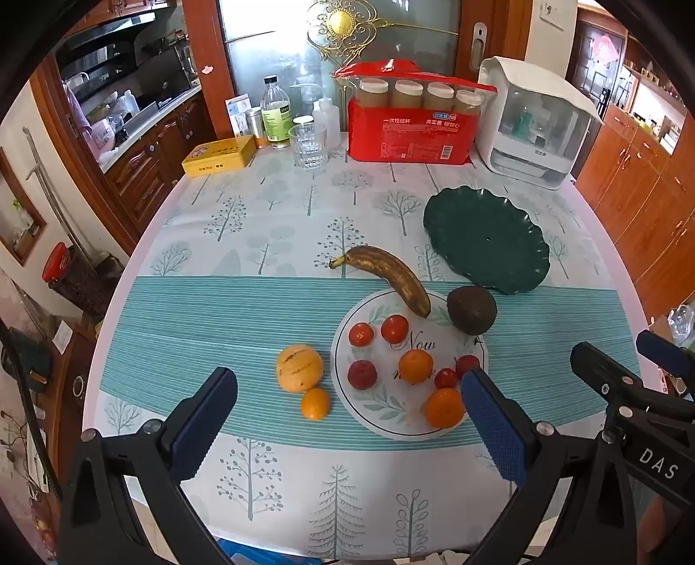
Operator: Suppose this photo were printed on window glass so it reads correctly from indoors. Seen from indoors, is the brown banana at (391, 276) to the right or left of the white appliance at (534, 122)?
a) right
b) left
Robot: b)
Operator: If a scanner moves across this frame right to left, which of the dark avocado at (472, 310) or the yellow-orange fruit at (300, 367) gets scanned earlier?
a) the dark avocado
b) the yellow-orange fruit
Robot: a)
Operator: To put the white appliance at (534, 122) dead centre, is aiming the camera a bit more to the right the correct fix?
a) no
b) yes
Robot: b)
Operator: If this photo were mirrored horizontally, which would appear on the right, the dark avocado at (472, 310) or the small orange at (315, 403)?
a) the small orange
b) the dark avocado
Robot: a)
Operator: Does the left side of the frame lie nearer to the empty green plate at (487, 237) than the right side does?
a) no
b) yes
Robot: a)
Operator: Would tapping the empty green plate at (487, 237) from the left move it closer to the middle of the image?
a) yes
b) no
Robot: b)
